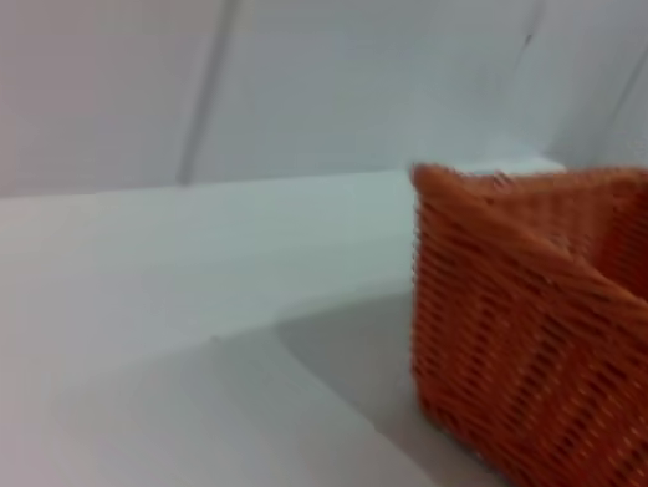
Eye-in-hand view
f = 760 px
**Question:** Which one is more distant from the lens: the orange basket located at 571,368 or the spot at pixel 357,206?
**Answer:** the spot at pixel 357,206

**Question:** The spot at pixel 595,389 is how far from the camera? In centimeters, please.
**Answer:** 35.9 cm

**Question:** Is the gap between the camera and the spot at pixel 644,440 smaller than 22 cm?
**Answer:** no

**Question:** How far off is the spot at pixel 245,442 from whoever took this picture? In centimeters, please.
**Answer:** 40.8 cm

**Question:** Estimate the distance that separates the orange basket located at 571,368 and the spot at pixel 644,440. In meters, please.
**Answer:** 0.045 m

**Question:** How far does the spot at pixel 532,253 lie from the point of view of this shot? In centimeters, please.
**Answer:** 36.4 cm

